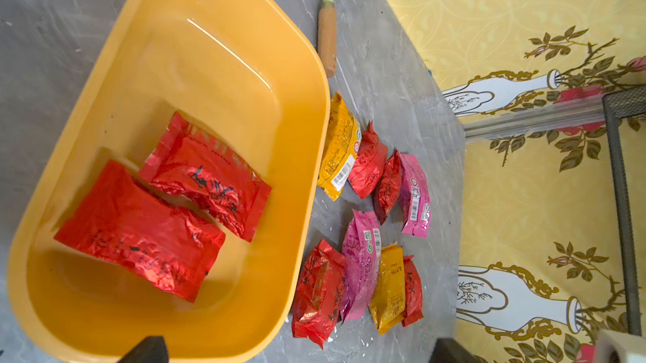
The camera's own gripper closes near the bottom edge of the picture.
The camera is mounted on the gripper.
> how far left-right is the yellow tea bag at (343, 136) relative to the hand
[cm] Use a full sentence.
Lining my fingers up with the yellow tea bag at (343, 136) takes a sideways move of 5.8 cm right.
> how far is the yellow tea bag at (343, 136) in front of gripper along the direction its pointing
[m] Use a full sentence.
Along the tool axis, the yellow tea bag at (343, 136) sits beyond the tool tip by 0.250 m.
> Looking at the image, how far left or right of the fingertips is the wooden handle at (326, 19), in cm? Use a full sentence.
The left/right displacement of the wooden handle at (326, 19) relative to the tool tip is 4.2 cm right.
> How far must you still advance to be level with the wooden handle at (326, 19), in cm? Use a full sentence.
Looking down the gripper's axis, the fingertips are behind the wooden handle at (326, 19) by 33.8 cm.
